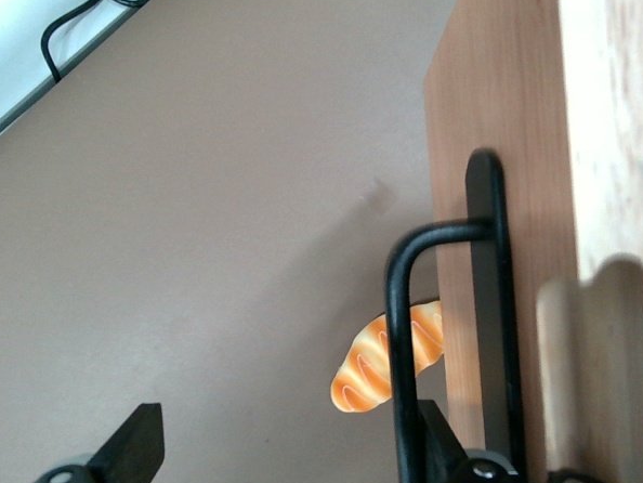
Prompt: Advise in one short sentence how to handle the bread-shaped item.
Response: Grip it gently around the middle of its long sides so it isn't squashed.

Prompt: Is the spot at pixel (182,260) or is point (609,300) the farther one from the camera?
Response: the spot at pixel (182,260)

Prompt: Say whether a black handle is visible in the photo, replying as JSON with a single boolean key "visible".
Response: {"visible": true}

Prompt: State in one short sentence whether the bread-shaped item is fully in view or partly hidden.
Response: It is partly hidden behind the black handle.

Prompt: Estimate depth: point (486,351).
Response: 14.4 centimetres

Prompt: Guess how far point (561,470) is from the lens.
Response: 9.8 centimetres

